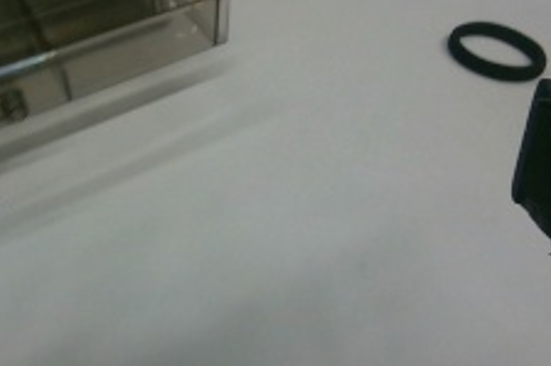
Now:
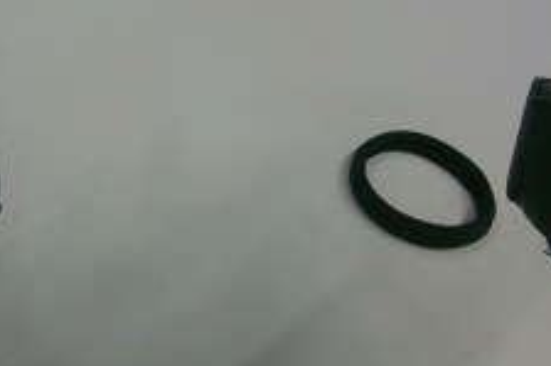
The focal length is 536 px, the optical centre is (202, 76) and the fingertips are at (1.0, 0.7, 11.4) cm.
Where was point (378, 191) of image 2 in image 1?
[466, 50]
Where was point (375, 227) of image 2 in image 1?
[462, 66]
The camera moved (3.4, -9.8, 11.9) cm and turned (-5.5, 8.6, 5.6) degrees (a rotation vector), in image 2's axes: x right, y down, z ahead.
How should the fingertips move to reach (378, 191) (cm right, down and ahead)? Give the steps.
Match in image 1: (466, 50)
Lens distortion: small
With the camera's turn undone = (466, 50) rotated by (5.5, -8.6, -5.6) degrees = (369, -20)
Disparity in y = -20 - 191 = -211 px
Pixels from centre = -20 - 76 = -96 px
Depth = (focal length * move down - pixels from centre * move ahead) / disparity = (536 * (-9.8) - (-96) * 11.9) / (-211) = (-5252.8 - (-1142.4)) / (-211) = -4110.4 / (-211) = 19.5 cm
Right of the camera = (x - centre x) * depth / focal length = (378 - 202) * 19.5 / 536 = 6.4 cm
Down from the camera = (y - centre y) * depth / focal length = (191 - 76) * 19.5 / 536 = 4.2 cm
Offset = (right, down, depth) - fingertips = (6.4, 4.2, 19.5) - (1.0, 0.7, 11.4) = (5.4, 3.5, 8.1) cm
Would the fingertips close on that exact spot? no
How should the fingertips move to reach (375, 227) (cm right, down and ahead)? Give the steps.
Match in image 1: (462, 66)
Lens distortion: small
With the camera's turn undone = (462, 66) rotated by (5.5, -8.6, -5.6) degrees = (366, -4)
Disparity in y = -4 - 227 = -231 px
Pixels from centre = -4 - 76 = -80 px
Depth = (focal length * move down - pixels from centre * move ahead) / disparity = (536 * (-9.8) - (-80) * 11.9) / (-231) = (-5252.8 - (-952)) / (-231) = -4300.8 / (-231) = 18.6 cm
Right of the camera = (x - centre x) * depth / focal length = (375 - 202) * 18.6 / 536 = 6.0 cm
Down from the camera = (y - centre y) * depth / focal length = (227 - 76) * 18.6 / 536 = 5.2 cm
Offset = (right, down, depth) - fingertips = (6.0, 5.2, 18.6) - (1.0, 0.7, 11.4) = (5.0, 4.5, 7.2) cm
Would the fingertips close on that exact spot? no
